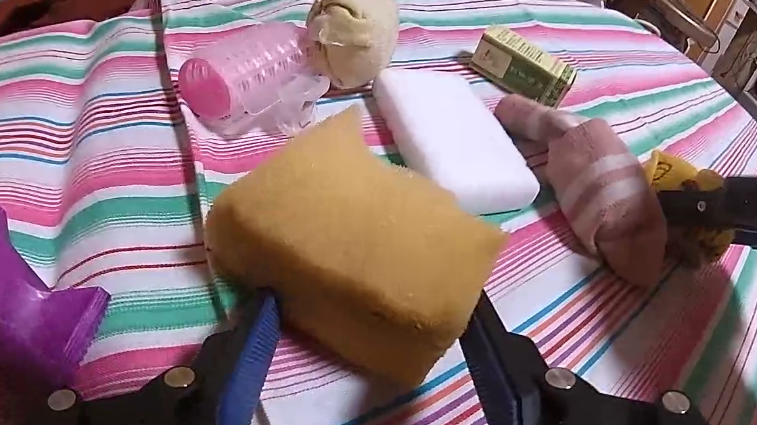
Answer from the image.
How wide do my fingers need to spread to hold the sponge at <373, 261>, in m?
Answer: 0.069 m.
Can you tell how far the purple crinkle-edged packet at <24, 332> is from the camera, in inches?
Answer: 3.4 in.
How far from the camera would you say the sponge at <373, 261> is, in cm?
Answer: 10.1 cm.
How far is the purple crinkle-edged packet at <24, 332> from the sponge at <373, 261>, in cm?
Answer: 10.8 cm.
